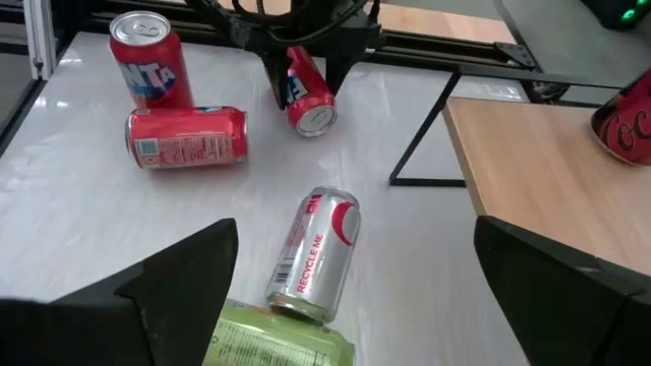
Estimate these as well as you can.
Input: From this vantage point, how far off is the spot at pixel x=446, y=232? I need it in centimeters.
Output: 39.4 cm.
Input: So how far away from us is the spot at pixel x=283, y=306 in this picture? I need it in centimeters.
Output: 26.8 cm.
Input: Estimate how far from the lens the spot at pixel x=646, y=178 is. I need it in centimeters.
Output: 28.2 cm.
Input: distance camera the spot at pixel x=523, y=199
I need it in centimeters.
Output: 25.0 cm.
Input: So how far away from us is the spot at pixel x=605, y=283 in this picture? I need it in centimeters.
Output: 6.3 cm.
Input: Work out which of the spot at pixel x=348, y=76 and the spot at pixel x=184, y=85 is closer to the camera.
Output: The spot at pixel x=184, y=85.
